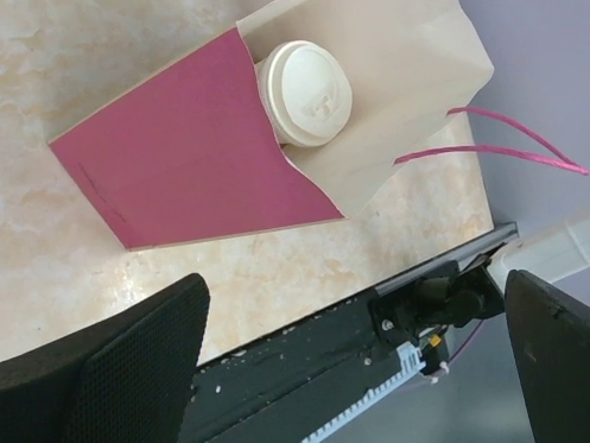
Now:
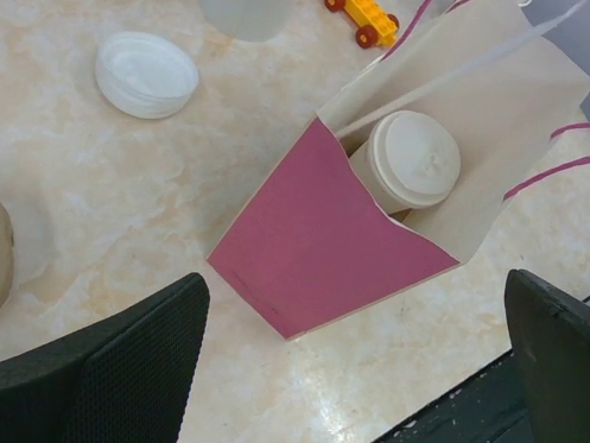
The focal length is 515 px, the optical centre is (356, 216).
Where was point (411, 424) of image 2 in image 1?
[240, 353]
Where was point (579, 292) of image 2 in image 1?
[418, 256]
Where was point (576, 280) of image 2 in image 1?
[418, 245]
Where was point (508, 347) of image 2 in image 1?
[345, 297]
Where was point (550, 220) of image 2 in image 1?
[410, 184]
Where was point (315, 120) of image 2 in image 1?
[230, 30]
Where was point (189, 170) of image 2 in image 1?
[44, 34]
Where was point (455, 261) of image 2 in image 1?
[339, 214]
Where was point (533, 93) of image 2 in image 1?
[438, 64]
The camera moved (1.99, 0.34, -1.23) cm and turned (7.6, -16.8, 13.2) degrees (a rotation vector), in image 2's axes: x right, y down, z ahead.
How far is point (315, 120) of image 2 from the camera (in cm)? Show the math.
Match in image 1: (230, 30)
Lens distortion: small
Without the rotation = (230, 30) rotated by (-7.6, 16.8, -13.2) degrees = (355, 123)
Shift in x = 355 - 315 = 40 px
Pixels from centre = 355 - 356 = -1 px
Depth = (focal length × move right - pixels from centre × move ahead) / shift = (515 × 1.99 - (-1) × (-1.23)) / 40 = (1024.85 - 1.23) / 40 = 1023.62 / 40 = 25.6 cm
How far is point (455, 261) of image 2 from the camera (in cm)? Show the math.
Match in image 1: (339, 214)
Lens distortion: small
Without the rotation = (339, 214) rotated by (-7.6, 16.8, -13.2) degrees = (501, 270)
Shift in x = 501 - 455 = 46 px
Pixels from centre = 501 - 356 = 145 px
Depth = (focal length × move right - pixels from centre × move ahead) / shift = (515 × 1.99 - 145 × (-1.23)) / 46 = (1024.85 - (-178.35)) / 46 = 1203.2 / 46 = 26.2 cm
